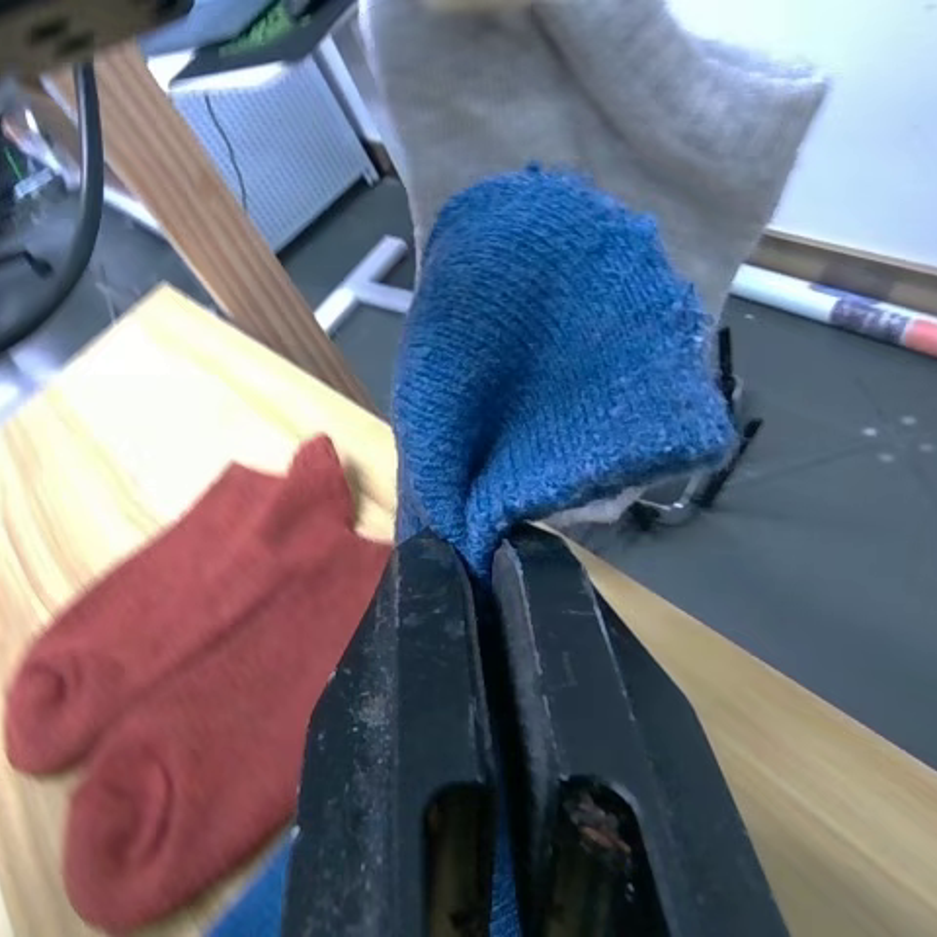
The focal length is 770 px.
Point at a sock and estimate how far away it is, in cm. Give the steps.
Location: (174, 596)
Opposite edges: (6, 742), (336, 459)
Apparent span = √((336 - 6)² + (742 - 459)²) = 435 px
Physical span ≈ 18.6 cm
Distance = focal length × physical span / apparent span = 770 × 18.6 / 435 = 32.9 cm
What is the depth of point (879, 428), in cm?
95.3
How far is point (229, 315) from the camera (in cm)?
48.4
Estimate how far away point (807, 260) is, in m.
1.049
